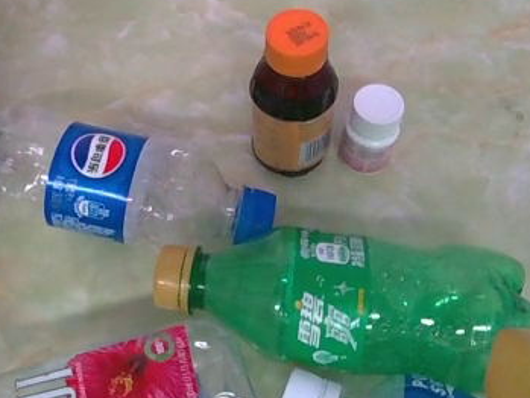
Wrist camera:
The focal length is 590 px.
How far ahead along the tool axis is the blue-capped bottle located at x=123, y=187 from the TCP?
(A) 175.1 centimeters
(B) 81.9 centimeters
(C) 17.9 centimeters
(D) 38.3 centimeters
(C) 17.9 centimeters

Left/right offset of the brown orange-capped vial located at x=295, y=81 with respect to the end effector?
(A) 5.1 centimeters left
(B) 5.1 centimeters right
(B) 5.1 centimeters right

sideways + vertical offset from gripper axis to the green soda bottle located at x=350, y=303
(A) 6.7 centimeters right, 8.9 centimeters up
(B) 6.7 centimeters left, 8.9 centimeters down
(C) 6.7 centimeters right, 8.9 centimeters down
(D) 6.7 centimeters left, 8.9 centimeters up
(C) 6.7 centimeters right, 8.9 centimeters down

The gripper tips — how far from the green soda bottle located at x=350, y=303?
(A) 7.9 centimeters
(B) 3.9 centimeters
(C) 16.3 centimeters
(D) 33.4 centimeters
(C) 16.3 centimeters

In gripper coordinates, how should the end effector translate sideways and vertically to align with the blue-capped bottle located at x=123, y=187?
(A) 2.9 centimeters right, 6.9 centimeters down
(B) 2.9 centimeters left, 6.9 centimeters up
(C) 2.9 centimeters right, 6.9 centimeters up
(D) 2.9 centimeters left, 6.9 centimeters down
(D) 2.9 centimeters left, 6.9 centimeters down

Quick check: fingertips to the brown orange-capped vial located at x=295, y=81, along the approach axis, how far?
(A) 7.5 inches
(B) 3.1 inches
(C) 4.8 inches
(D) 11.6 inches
(A) 7.5 inches

